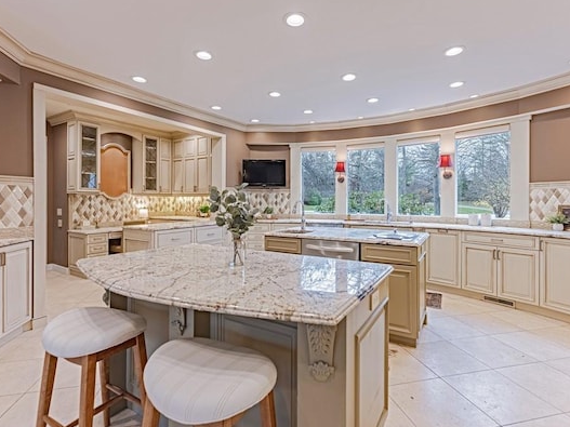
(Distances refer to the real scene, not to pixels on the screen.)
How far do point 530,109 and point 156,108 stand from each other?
5.18m

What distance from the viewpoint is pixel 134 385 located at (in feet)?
6.52

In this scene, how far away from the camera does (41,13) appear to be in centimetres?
262

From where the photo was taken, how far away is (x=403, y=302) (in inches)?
109

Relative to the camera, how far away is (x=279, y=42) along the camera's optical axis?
298 cm

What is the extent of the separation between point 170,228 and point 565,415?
4.60 m

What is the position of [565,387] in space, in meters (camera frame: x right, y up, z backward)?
(1.98, -1.23, -2.11)

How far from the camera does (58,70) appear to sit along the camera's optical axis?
361cm

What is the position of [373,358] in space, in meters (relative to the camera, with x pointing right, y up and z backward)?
(0.43, -0.71, -1.52)

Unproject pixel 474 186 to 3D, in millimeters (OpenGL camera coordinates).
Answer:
(2953, 421, -4781)

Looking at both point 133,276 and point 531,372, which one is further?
point 531,372

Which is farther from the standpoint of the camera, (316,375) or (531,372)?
(531,372)

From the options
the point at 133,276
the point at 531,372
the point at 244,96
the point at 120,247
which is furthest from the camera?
the point at 120,247

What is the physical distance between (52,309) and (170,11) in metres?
3.57

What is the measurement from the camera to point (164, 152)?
6.76 m

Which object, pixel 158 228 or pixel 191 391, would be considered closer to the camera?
pixel 191 391

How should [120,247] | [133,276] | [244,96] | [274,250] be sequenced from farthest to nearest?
1. [120,247]
2. [244,96]
3. [274,250]
4. [133,276]

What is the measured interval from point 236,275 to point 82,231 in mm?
4917

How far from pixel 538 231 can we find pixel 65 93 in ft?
18.3

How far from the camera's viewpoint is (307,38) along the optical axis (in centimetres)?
288

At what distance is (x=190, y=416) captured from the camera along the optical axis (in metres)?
1.05

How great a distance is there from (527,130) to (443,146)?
115cm

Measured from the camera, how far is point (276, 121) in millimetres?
6090
